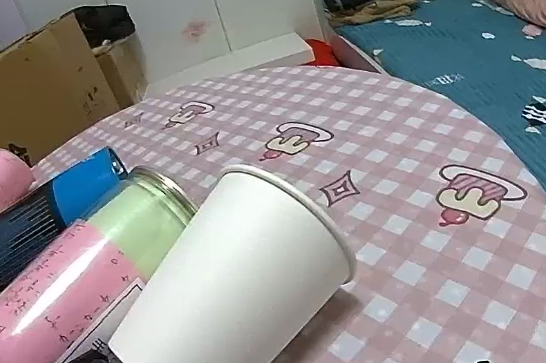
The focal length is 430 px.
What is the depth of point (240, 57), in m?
1.482
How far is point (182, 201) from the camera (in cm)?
20.0
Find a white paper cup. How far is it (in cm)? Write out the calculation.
Position in the image: (258, 259)
Edges: (170, 250), (291, 338)
Size in pixels = sqrt((291 - 170)^2 + (338 - 250)^2) = 150 px
Actual size: about 5.8 cm
Depth = focal length * actual size / size in pixels = 430 * 5.8 / 150 = 16.6 cm
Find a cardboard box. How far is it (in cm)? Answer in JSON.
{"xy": [43, 91], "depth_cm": 87.2}
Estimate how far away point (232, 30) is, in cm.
153.0
